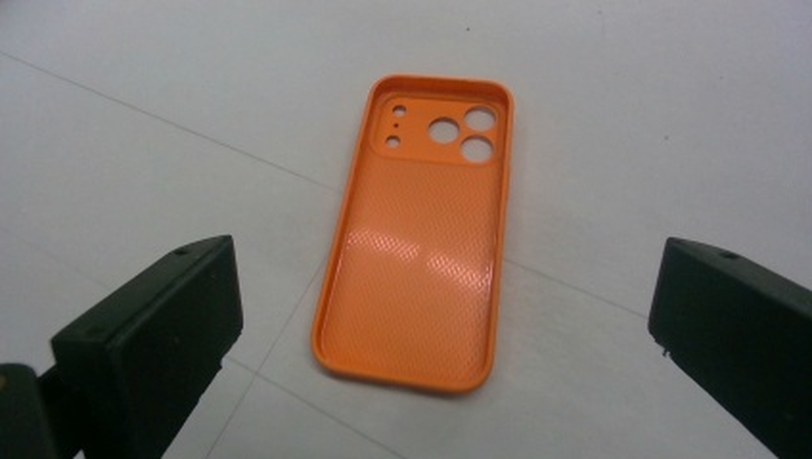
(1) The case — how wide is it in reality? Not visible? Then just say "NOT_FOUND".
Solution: 3.1 inches
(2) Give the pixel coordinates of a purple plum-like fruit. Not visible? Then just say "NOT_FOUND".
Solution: NOT_FOUND
